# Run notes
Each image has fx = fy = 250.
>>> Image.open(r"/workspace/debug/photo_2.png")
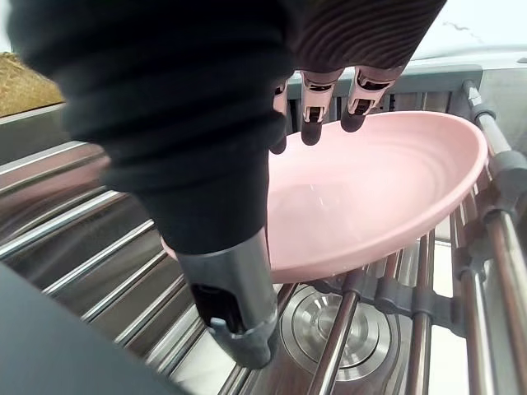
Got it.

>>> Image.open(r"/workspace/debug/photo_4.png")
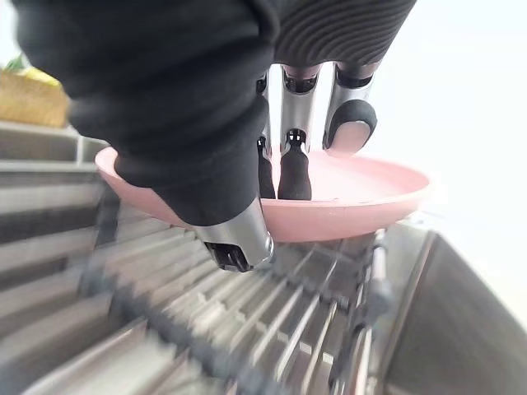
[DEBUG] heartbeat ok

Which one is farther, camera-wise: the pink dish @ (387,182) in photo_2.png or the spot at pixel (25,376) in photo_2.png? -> the pink dish @ (387,182) in photo_2.png
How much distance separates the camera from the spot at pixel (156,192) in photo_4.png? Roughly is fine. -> 65 mm
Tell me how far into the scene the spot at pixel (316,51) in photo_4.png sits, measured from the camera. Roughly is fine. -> 75 mm
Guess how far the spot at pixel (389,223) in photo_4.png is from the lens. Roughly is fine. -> 108 mm
